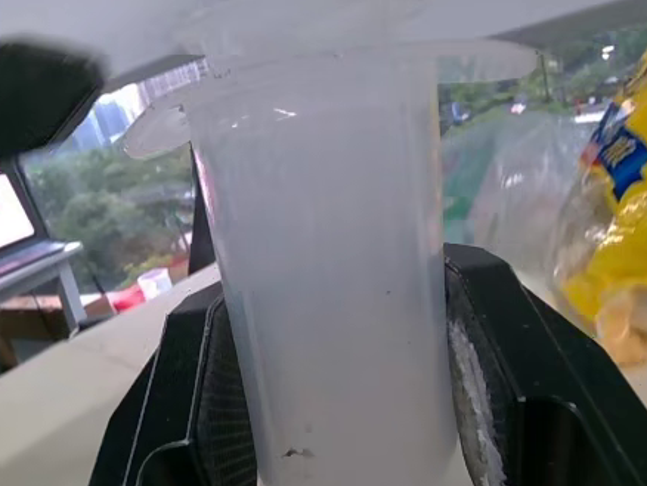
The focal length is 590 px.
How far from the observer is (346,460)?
0.276ft

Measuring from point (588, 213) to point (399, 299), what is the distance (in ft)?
1.06

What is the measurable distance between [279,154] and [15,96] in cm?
10.9

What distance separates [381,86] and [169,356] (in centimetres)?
4.3

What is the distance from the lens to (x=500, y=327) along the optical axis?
0.07 metres

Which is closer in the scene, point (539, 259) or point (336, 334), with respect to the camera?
point (336, 334)

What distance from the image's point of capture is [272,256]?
76 mm

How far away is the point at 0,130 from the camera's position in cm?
15.4

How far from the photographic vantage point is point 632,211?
13.22 inches

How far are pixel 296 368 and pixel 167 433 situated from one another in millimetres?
23

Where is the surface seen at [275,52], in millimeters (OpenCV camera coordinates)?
(-6, -24, 75)

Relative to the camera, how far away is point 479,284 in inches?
3.11

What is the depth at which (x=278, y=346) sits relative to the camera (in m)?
0.08

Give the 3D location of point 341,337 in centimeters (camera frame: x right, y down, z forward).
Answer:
(0.2, 1.3, 7.8)

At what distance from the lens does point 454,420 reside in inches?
3.47

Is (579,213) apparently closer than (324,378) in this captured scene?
No

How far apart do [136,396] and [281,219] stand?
1.11 inches

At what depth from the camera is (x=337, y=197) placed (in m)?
0.07

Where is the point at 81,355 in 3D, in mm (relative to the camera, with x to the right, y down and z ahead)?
(-240, 111, 557)

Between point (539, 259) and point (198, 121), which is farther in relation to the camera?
point (539, 259)
